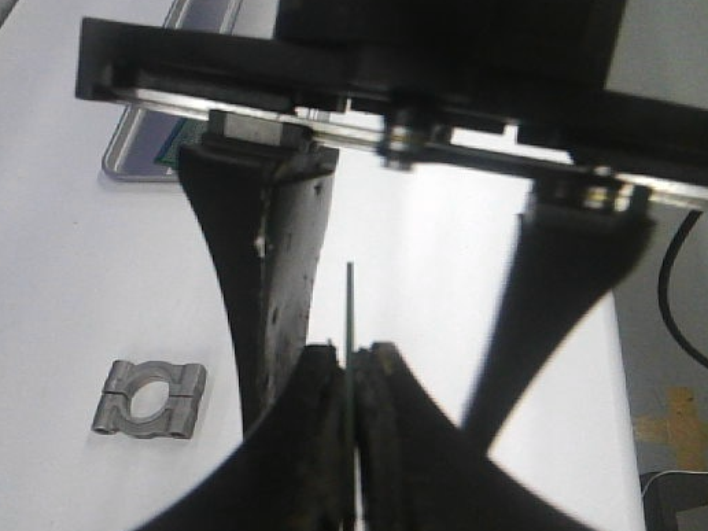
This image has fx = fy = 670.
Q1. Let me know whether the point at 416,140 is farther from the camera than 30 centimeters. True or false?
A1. False.

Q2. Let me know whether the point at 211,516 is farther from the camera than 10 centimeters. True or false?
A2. False.

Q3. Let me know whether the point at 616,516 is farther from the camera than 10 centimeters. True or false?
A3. True.

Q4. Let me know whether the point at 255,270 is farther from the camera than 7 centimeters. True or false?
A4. True.

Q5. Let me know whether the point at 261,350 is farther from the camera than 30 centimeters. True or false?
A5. False.

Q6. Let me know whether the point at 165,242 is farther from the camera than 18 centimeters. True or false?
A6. True.

